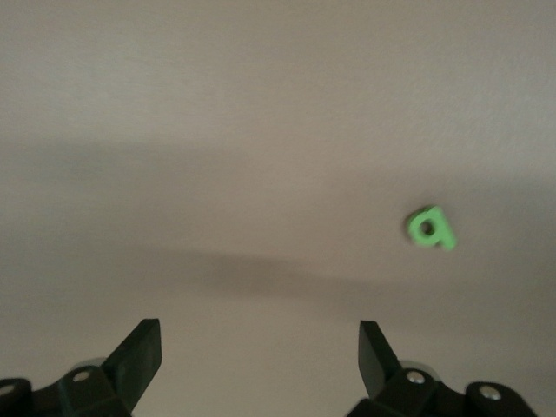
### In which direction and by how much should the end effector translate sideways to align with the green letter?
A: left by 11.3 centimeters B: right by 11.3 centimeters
B

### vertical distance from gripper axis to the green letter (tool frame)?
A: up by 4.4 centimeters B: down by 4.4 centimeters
A

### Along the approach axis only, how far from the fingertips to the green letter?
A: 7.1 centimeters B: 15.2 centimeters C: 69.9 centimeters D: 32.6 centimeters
A

